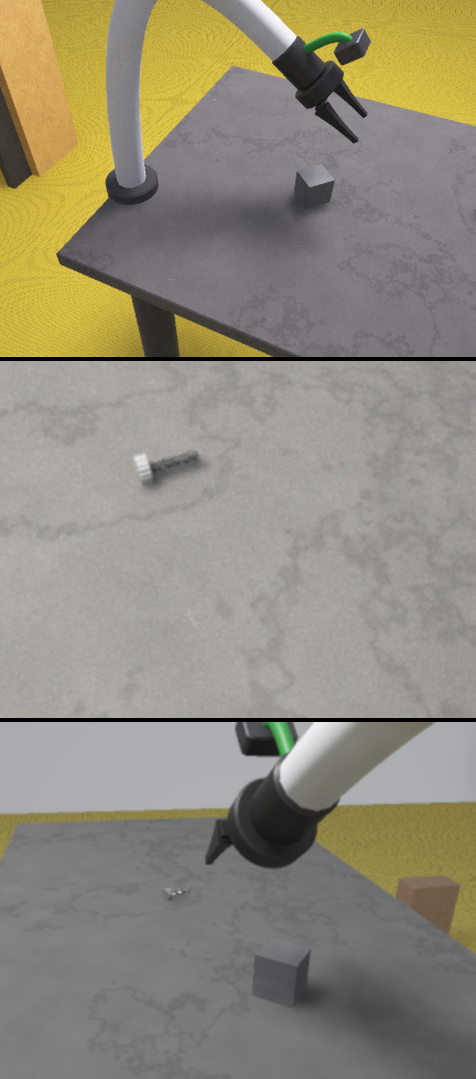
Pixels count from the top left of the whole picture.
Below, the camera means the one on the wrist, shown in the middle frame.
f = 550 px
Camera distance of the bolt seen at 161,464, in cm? 35.3 cm
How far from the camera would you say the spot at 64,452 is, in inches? 14.8 in
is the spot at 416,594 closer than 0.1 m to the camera No
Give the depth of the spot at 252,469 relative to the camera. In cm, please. 36.7 cm
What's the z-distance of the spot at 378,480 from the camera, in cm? 36.3 cm
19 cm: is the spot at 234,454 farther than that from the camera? Yes
